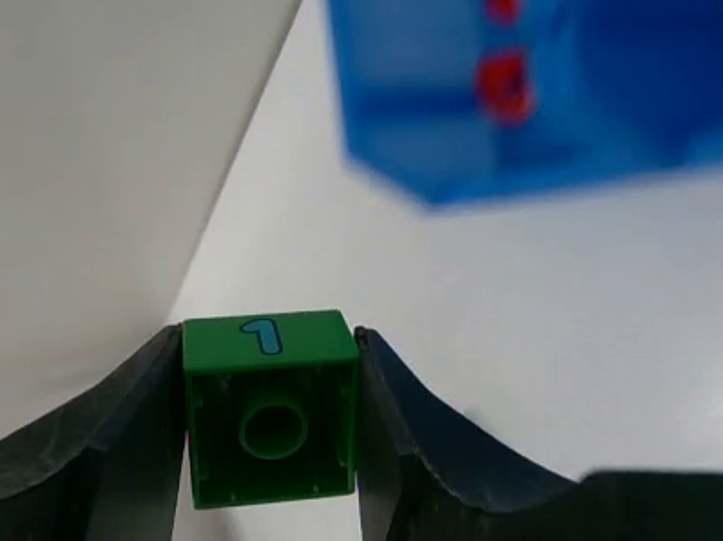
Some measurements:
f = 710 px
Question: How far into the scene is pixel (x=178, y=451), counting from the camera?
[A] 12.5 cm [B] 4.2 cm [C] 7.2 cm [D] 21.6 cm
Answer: [A] 12.5 cm

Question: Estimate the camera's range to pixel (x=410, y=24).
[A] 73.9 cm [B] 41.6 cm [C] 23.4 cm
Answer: [B] 41.6 cm

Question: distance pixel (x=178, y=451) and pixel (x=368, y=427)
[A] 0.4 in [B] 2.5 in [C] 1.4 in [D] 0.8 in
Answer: [C] 1.4 in

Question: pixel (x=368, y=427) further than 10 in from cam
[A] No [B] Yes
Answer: [A] No

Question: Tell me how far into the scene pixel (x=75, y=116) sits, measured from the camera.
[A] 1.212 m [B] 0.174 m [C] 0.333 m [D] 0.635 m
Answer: [D] 0.635 m

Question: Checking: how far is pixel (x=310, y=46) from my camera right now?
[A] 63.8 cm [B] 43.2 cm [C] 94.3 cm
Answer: [A] 63.8 cm

